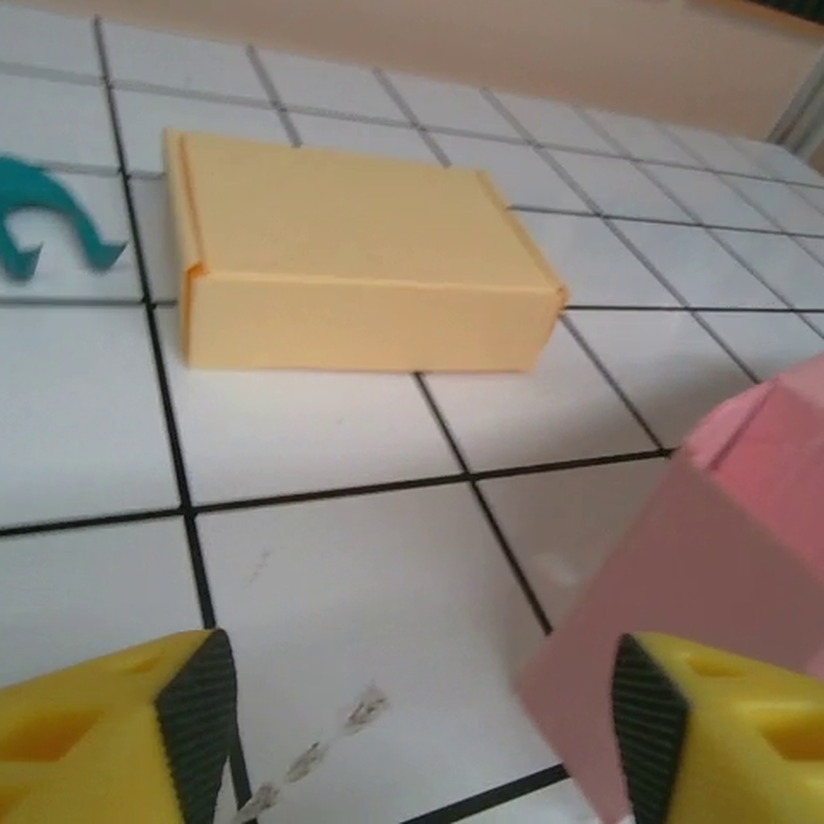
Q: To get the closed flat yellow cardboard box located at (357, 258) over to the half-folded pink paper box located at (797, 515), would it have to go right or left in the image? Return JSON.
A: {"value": "right"}
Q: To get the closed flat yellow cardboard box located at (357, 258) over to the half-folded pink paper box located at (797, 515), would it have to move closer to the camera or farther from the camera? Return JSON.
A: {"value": "closer"}
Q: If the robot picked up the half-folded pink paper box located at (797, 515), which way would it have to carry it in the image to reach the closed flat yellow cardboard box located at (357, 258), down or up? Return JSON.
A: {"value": "up"}
